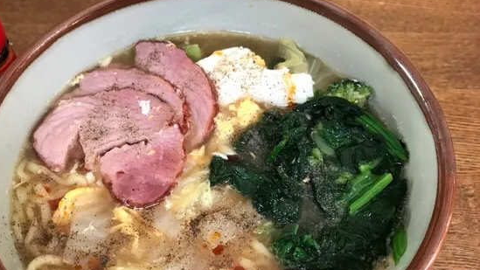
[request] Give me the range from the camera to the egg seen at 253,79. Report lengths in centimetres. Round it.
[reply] Around 39 cm.
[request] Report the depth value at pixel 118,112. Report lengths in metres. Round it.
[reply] Close to 0.38 m.
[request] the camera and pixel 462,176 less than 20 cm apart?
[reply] no
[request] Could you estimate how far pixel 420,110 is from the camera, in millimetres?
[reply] Around 343 mm.
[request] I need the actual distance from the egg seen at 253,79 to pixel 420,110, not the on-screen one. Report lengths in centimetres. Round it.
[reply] Straight line: 9 cm.
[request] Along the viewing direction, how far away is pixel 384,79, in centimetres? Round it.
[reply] About 37 cm.
